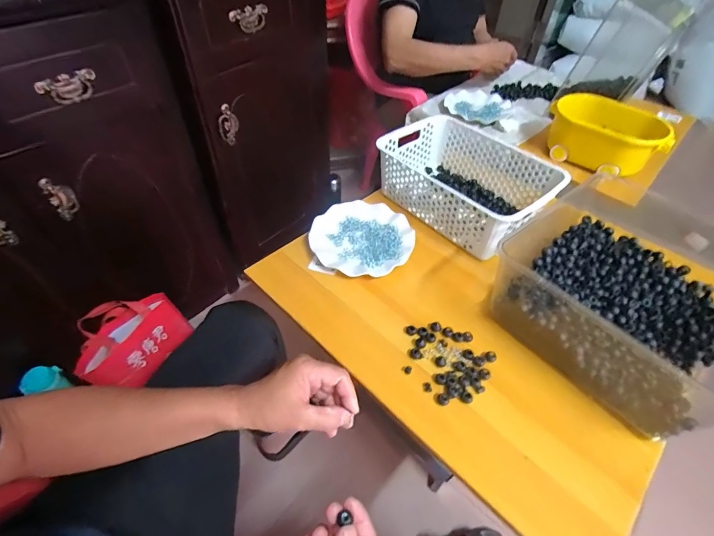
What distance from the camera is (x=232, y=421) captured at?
0.386 m

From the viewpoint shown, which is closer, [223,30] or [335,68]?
[223,30]

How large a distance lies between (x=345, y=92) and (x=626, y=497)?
1.405m

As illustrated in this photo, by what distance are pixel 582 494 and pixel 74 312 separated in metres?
1.120

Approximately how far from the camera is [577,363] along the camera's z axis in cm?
47.6

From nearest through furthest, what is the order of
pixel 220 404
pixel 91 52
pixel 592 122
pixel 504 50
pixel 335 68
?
pixel 220 404, pixel 91 52, pixel 592 122, pixel 504 50, pixel 335 68

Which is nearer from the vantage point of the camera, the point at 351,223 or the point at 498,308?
the point at 498,308

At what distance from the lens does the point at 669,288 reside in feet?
1.849

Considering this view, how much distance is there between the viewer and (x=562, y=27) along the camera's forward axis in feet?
7.273

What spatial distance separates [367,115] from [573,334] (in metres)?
1.226

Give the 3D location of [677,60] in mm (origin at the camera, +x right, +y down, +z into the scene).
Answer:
(1778, -1150, 2058)

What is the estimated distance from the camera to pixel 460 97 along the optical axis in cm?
106.2

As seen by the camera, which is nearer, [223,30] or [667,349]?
[667,349]

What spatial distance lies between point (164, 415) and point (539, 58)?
2744mm

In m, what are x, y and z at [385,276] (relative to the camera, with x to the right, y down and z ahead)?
(0.046, 0.013, 0.608)

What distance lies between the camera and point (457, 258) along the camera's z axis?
667 mm

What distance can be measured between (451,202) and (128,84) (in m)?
0.621

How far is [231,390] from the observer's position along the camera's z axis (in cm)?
40.6

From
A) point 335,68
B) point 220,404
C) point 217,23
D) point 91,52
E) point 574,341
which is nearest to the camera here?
point 220,404

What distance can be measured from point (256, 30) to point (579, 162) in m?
0.767

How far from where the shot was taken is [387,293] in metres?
0.592

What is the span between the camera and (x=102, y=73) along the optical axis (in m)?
0.642

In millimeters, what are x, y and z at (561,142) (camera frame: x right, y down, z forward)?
(479, -293, 866)
